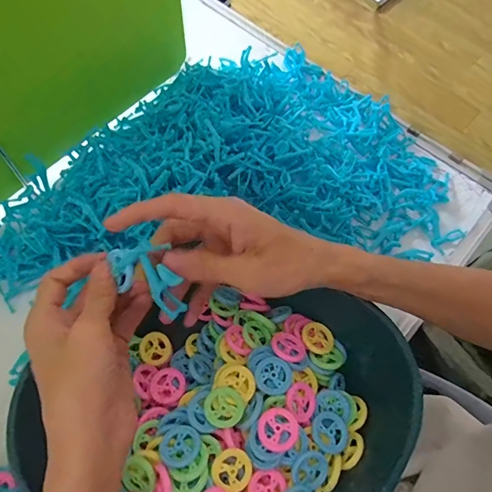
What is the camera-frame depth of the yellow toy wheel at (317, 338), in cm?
35.2
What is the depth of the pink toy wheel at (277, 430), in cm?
29.3
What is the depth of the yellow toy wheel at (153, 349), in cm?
36.1
